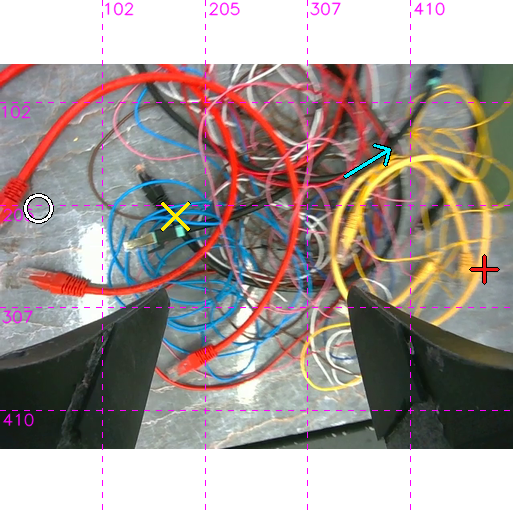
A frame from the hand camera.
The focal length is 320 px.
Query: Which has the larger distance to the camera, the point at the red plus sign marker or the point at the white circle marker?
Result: The point at the red plus sign marker.
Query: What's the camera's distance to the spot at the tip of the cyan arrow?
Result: Maybe 11.0 inches.
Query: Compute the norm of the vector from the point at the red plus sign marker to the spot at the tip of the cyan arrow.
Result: 7.8 inches or so.
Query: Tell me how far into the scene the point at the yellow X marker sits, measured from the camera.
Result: About 9.5 inches.
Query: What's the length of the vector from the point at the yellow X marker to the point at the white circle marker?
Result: Approximately 3.8 inches.
